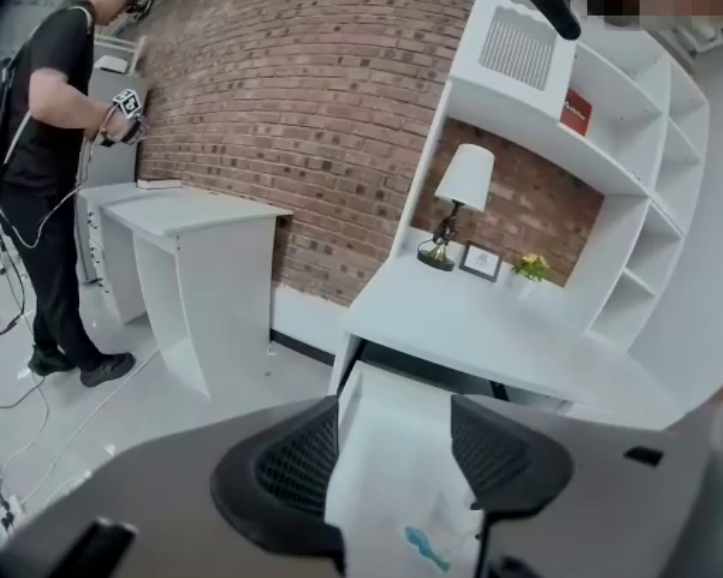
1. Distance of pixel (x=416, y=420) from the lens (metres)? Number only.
0.381
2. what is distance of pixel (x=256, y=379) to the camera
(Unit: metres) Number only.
1.110
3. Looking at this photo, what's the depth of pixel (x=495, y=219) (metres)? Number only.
0.726
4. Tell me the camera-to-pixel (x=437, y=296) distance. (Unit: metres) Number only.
0.434
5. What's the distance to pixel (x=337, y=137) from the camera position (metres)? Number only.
0.797
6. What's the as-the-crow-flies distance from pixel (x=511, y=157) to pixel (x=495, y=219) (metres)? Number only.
0.257
